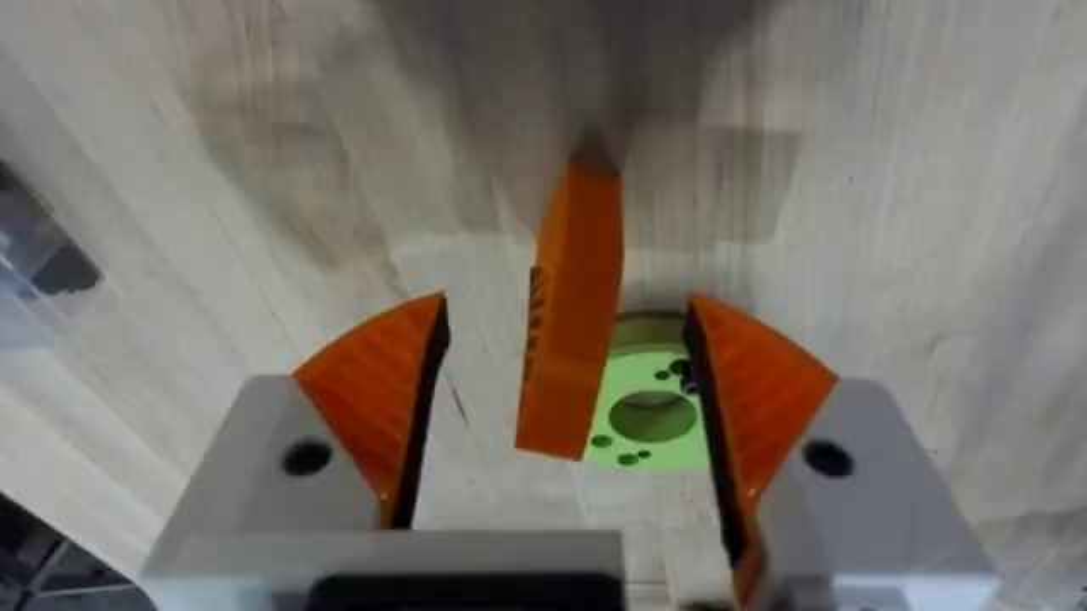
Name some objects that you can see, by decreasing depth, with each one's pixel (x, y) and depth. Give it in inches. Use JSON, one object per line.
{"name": "green round disc", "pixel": [647, 414], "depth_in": 11.4}
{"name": "clear plastic object", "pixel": [41, 265], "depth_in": 9.1}
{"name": "orange block", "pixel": [574, 279], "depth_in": 6.9}
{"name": "orange block", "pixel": [374, 387], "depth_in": 4.3}

